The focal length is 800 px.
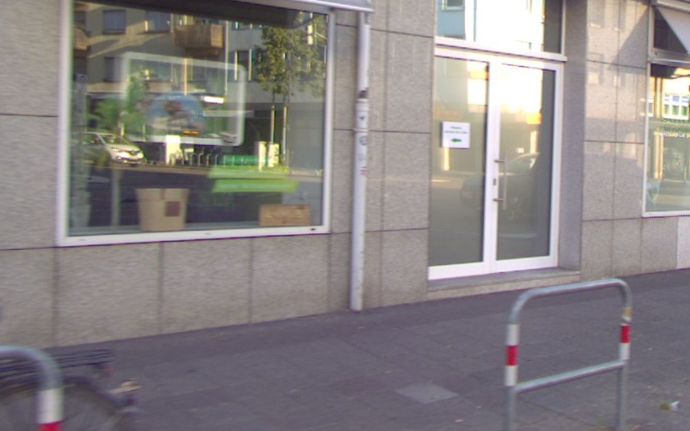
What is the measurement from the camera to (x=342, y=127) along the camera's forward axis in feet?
22.7

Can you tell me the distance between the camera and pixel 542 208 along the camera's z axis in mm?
9017

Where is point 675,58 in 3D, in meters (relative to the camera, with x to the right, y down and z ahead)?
(4.06, -1.85, 9.32)

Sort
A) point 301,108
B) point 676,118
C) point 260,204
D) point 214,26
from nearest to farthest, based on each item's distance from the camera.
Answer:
point 301,108 → point 260,204 → point 214,26 → point 676,118

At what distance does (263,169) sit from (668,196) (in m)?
5.52

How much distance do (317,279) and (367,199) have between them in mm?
808

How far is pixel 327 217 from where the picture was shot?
6.95 metres

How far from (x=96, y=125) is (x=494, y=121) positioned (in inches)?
161

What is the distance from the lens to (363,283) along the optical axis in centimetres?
706

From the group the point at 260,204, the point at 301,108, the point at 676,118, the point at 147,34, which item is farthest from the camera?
the point at 147,34

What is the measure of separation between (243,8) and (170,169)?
2.60 metres

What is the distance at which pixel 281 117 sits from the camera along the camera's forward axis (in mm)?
7662

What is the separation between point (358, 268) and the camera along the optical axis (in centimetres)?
706

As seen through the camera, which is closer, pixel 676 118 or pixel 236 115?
pixel 236 115

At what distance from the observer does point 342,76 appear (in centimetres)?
691

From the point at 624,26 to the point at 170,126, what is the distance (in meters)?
5.21

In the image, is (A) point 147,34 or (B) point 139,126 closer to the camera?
(B) point 139,126

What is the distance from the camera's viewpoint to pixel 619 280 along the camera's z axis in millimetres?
8515

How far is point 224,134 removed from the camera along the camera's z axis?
6798 millimetres

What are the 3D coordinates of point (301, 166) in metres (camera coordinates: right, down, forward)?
(-0.38, -0.43, 7.34)

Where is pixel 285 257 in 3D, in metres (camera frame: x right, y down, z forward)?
(-0.47, 0.33, 6.79)

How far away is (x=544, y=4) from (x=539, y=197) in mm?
2181

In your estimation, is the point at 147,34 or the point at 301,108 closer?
the point at 301,108
